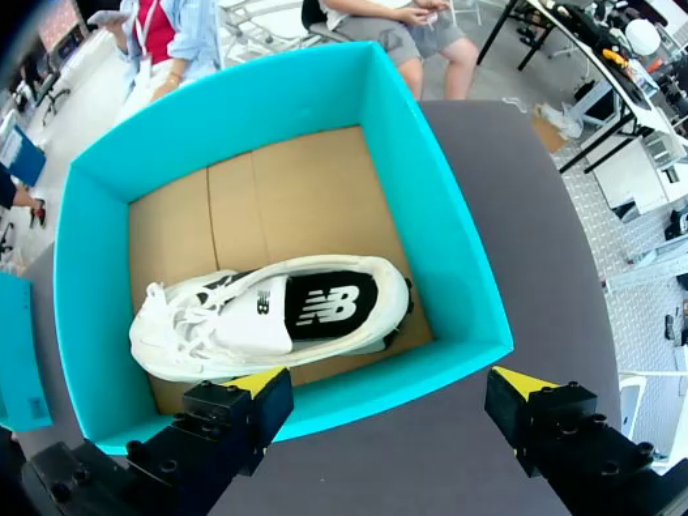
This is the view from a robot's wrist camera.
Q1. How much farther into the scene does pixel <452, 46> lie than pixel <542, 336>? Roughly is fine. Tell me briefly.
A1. Roughly 54 centimeters.

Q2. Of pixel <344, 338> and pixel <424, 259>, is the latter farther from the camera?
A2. yes

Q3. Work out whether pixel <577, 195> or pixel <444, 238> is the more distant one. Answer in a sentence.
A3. Pixel <577, 195> is further away.

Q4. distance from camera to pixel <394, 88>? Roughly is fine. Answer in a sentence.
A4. Its depth is about 20 centimeters.

